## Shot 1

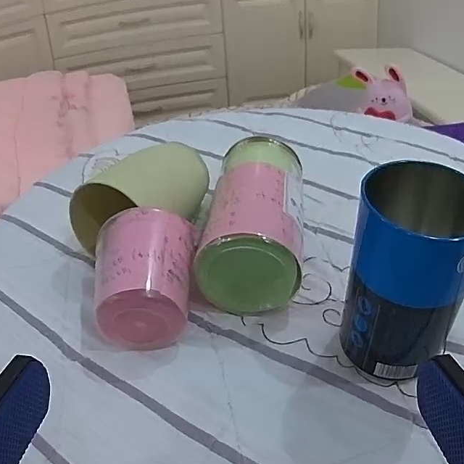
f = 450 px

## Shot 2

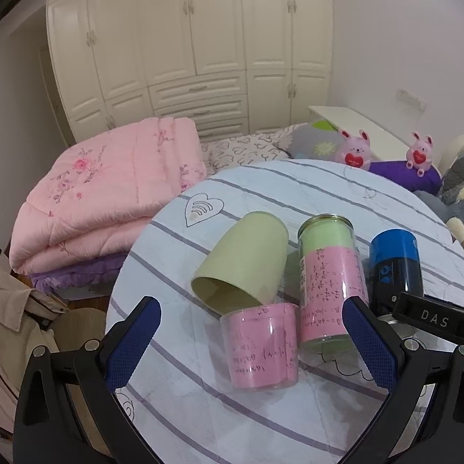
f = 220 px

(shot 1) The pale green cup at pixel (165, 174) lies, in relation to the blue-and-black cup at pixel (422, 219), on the left side of it in the image.
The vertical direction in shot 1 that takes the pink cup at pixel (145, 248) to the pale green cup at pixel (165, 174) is up.
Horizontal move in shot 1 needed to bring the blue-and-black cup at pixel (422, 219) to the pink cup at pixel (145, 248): left.
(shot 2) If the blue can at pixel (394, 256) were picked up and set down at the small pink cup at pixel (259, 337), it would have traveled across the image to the left.
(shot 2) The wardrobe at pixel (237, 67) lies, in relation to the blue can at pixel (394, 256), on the left side of it in the image.
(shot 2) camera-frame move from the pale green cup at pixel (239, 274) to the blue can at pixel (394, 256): 160mm to the right, 9mm up and 19mm forward
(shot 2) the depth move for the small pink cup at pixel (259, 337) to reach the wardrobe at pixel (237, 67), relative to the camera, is farther
